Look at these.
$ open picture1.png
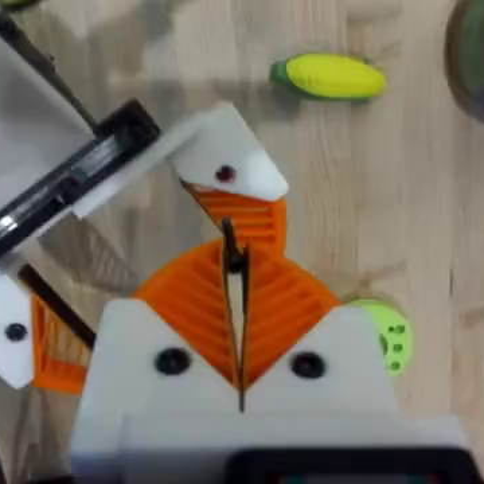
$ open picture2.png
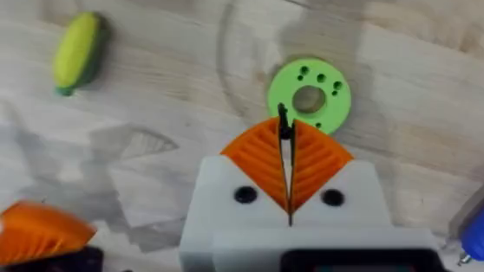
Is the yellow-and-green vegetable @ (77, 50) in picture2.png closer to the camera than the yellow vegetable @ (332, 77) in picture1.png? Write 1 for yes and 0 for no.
1
